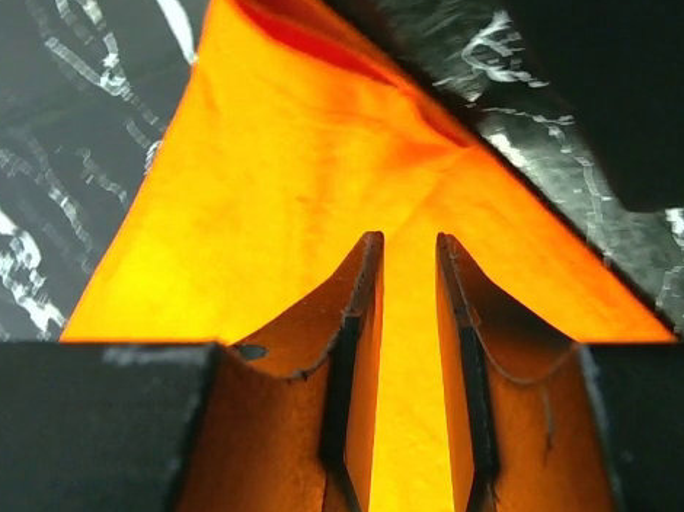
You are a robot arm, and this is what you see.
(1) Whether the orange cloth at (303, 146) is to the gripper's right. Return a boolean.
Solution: false
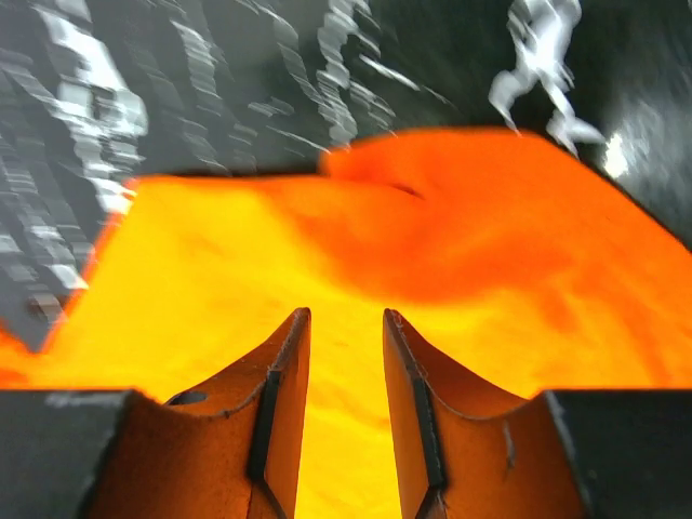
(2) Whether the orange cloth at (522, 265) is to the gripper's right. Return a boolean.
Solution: true
